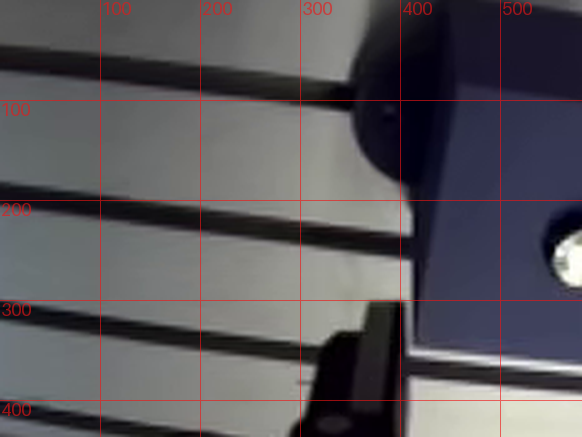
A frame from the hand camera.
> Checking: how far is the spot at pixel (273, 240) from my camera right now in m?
0.318 meters
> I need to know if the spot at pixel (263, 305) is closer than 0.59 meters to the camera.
yes
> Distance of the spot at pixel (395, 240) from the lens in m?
0.319 meters
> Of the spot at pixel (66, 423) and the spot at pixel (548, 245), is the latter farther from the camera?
no
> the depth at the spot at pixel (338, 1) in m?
0.274 meters
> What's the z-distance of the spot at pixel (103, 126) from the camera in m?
0.303 meters
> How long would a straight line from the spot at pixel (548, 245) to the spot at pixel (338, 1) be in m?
0.099 meters
